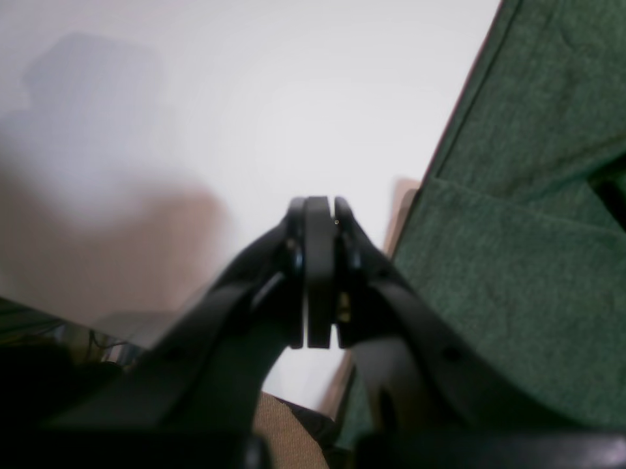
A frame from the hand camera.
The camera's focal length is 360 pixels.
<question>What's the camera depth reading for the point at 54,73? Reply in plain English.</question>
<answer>Looking through the camera, the point at 54,73 is about 20.5 centimetres away.</answer>
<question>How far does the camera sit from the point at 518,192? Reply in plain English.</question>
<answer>Relative to the camera, the point at 518,192 sits at a depth of 17.3 centimetres.</answer>
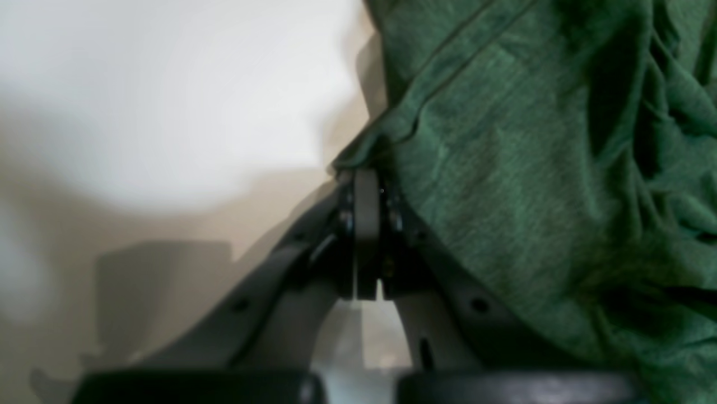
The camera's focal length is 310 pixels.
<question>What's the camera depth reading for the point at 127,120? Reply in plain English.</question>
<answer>Looking through the camera, the point at 127,120 is about 11.0 centimetres away.</answer>
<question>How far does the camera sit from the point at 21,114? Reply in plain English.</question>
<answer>Relative to the camera, the point at 21,114 sits at a depth of 10.5 centimetres.</answer>
